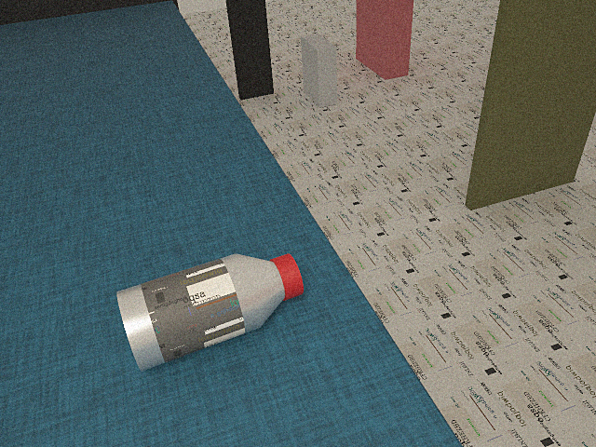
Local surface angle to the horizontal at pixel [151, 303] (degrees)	19
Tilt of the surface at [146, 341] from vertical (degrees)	25
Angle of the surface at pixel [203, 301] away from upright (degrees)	50
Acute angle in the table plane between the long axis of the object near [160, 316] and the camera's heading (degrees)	69
